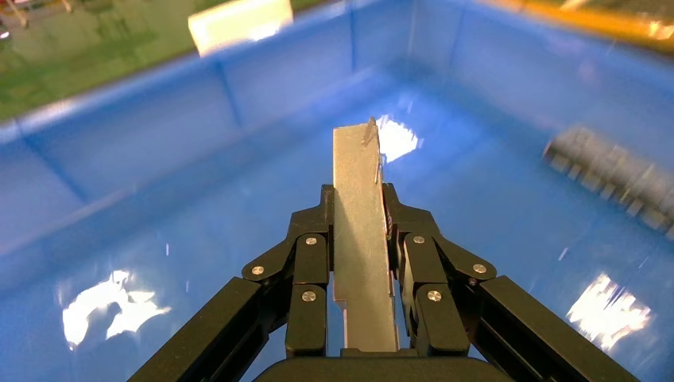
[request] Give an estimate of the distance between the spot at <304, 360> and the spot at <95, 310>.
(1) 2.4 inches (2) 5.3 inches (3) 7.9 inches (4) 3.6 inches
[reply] 3
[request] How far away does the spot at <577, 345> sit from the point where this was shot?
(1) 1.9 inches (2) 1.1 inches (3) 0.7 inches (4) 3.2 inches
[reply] 4
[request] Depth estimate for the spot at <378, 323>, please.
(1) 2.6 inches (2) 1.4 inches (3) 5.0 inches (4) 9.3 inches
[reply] 3
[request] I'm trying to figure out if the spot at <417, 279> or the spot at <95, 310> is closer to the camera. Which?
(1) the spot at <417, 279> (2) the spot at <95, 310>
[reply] 1
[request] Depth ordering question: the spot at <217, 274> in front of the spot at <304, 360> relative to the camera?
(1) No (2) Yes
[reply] 1
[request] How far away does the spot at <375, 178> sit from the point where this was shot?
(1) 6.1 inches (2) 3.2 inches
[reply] 1
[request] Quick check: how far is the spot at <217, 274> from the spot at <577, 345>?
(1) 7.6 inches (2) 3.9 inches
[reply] 1
